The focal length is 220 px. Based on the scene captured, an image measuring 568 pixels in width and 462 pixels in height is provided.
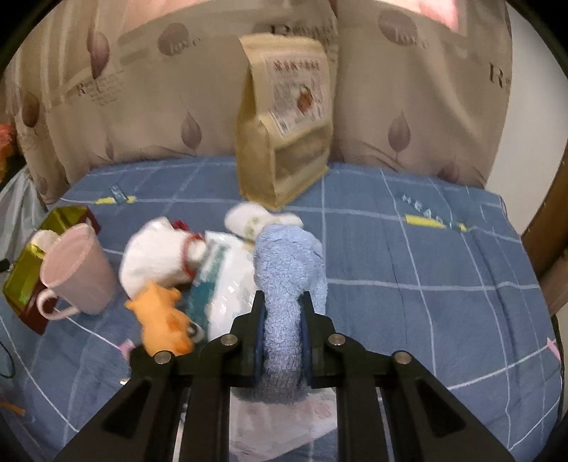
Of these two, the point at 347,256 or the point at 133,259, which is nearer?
the point at 133,259

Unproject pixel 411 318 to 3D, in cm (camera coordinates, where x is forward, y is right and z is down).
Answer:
(19.3, 13.6, 8.2)

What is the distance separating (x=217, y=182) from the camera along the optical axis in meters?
0.371

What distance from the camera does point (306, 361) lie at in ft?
0.234

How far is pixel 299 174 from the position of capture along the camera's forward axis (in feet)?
1.043

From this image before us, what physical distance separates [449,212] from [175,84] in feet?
1.954

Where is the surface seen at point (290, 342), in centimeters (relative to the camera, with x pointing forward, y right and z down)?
(8.9, 0.3, 4.5)

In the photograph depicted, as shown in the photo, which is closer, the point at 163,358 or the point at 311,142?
the point at 163,358

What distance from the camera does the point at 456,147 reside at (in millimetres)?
327

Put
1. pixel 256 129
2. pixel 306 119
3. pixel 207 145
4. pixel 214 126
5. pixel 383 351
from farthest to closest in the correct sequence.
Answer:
pixel 207 145 → pixel 214 126 → pixel 306 119 → pixel 256 129 → pixel 383 351

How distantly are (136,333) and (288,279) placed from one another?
0.613 ft

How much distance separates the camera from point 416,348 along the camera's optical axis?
0.552 ft

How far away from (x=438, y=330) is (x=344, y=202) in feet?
0.751

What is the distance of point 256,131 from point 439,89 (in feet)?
1.191

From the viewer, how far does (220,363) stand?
0.063m

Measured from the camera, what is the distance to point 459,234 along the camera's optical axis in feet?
0.914

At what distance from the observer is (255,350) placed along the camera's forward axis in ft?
0.235

